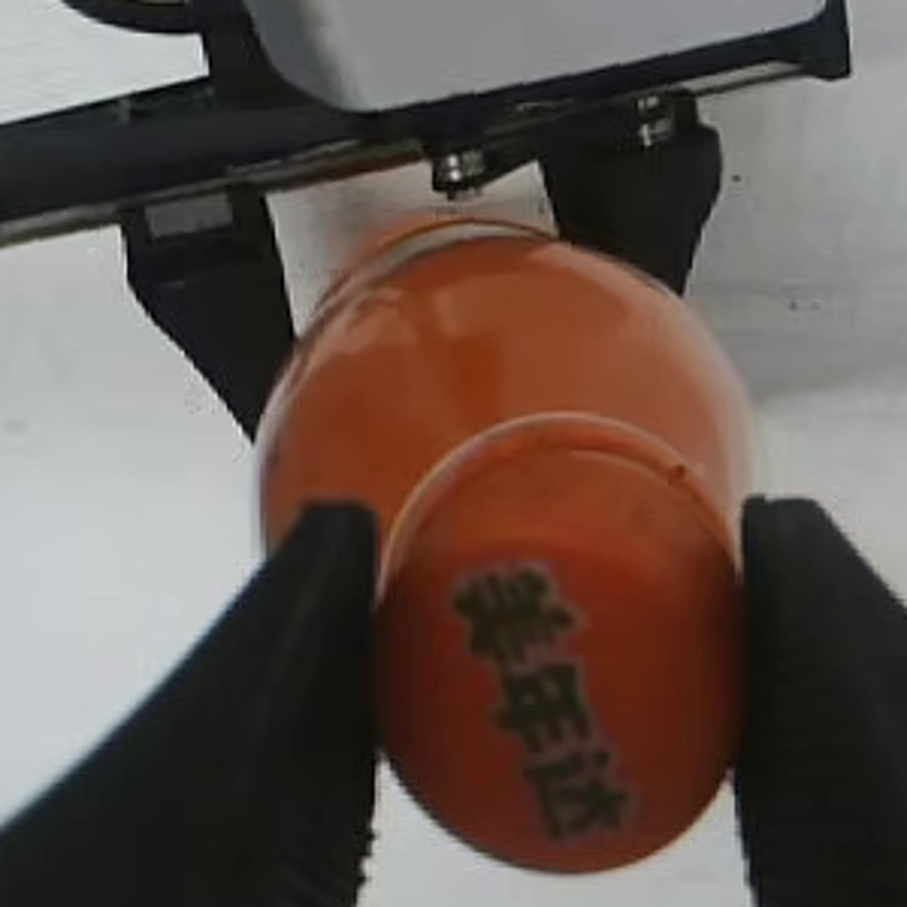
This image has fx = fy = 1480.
**Is the breadth of the orange cap located at (560, 624) smaller than 0.01 m? (Y/N)**
N

**Camera distance of the orange cap located at (560, 624) (metres)?**
0.107

